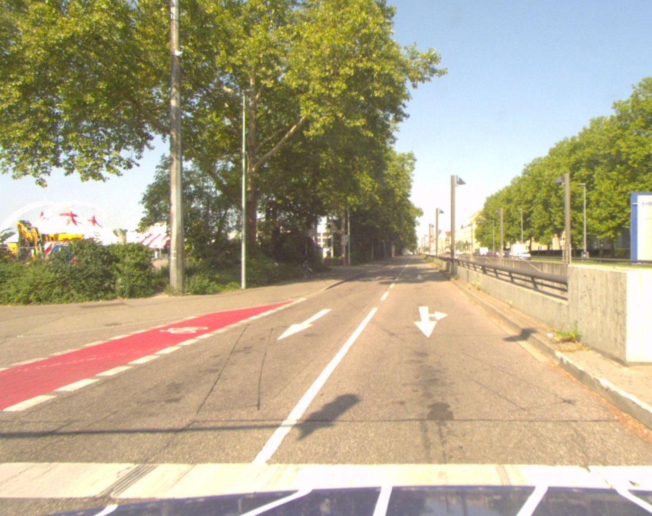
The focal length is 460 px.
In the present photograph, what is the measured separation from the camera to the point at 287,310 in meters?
14.7

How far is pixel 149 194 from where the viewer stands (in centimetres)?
2087

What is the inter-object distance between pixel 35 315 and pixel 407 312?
35.2ft

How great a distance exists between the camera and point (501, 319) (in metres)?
9.53

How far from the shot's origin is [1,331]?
40.2 feet

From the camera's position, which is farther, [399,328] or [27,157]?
[27,157]

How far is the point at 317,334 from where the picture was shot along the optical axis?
32.4ft

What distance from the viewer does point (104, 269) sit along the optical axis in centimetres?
1665

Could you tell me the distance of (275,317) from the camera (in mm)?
13247

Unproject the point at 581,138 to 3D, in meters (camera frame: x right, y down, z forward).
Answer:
(32.71, -15.18, 54.47)

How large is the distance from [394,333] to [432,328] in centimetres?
91

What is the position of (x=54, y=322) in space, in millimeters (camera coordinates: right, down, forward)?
(-7103, 1724, 13379)

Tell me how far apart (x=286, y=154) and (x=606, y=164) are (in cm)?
4437

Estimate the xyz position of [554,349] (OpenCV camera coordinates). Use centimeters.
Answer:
(338, 135, 633)

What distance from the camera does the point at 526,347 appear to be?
7.05m

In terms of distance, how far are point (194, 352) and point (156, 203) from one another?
13562 millimetres

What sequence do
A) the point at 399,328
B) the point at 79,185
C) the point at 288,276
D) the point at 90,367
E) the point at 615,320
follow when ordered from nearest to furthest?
the point at 615,320 < the point at 90,367 < the point at 399,328 < the point at 79,185 < the point at 288,276

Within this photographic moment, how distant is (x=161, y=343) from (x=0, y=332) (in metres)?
4.83

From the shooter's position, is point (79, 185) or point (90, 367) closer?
point (90, 367)

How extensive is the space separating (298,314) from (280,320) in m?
1.12

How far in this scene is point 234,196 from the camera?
2243cm

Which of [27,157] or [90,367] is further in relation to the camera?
[27,157]

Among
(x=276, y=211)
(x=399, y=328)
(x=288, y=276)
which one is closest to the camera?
(x=399, y=328)
